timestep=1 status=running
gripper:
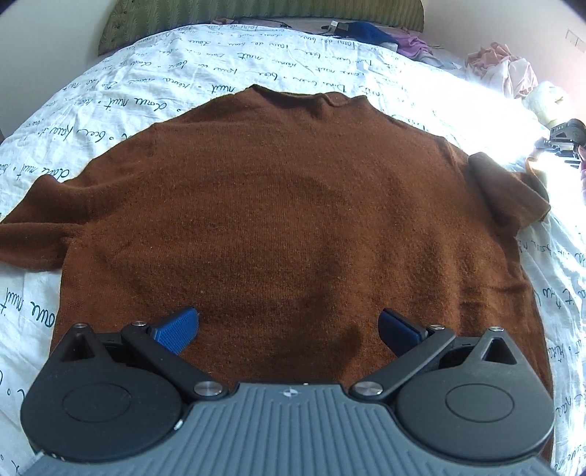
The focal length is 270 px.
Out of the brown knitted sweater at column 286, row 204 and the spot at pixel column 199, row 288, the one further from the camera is the brown knitted sweater at column 286, row 204.
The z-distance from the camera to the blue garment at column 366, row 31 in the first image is 75.6 cm.
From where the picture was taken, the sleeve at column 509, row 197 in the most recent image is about 23.3 cm away.
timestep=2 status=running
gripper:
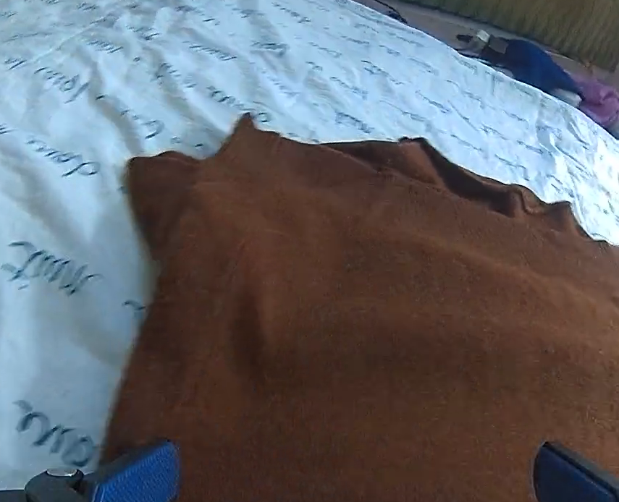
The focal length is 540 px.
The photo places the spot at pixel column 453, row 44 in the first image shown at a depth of 133.0 cm.
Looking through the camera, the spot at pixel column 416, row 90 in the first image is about 40.8 cm away.
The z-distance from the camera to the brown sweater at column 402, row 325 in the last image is 24.2 cm.
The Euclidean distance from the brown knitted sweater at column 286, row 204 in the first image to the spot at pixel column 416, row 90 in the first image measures 40.6 cm.
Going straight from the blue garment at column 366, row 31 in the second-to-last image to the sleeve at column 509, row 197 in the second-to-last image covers 91.4 cm.
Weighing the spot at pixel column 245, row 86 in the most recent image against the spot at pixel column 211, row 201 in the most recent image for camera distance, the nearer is the spot at pixel column 211, row 201 in the most recent image.
